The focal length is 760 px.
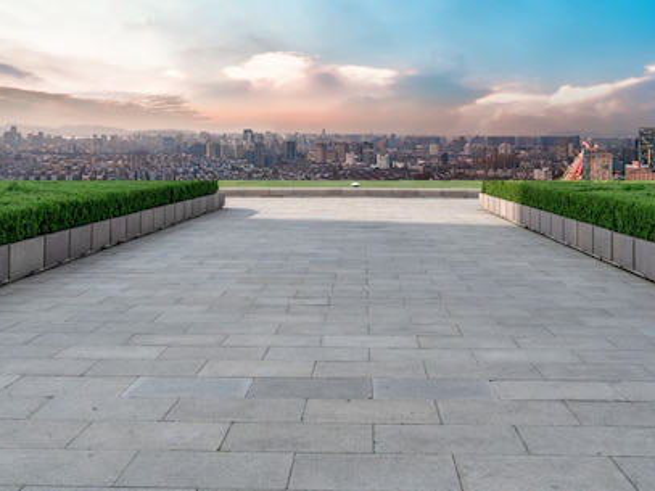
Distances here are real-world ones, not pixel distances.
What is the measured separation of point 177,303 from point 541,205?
13.2 meters

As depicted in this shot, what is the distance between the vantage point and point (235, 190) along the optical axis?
40.4 meters

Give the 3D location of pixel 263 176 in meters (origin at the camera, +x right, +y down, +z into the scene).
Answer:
(-4.49, -4.83, 53.09)

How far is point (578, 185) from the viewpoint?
70.8 ft

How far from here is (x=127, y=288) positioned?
1197 centimetres

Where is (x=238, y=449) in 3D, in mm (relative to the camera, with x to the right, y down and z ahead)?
(-596, 1377, 5125)

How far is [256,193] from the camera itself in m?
39.4

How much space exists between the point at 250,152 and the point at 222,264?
153 ft

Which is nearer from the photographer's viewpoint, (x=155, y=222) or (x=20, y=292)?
(x=20, y=292)

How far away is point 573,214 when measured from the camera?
58.6 feet

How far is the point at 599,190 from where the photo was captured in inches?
719

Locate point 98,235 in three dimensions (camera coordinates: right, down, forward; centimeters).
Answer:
(-506, -21, 1689)

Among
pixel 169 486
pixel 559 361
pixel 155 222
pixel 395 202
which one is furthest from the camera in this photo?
pixel 395 202

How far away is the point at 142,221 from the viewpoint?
20.2 m

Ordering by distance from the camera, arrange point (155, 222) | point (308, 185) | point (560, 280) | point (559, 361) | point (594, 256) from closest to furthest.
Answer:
point (559, 361) < point (560, 280) < point (594, 256) < point (155, 222) < point (308, 185)

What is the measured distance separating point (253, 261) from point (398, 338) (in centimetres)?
703

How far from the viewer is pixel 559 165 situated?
151 feet

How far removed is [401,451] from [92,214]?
1307 centimetres

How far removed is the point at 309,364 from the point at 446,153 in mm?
56189

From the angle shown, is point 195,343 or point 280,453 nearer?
point 280,453

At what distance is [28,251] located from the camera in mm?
13131

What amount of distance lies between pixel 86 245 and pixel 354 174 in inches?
1488

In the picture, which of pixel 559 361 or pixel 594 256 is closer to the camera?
pixel 559 361
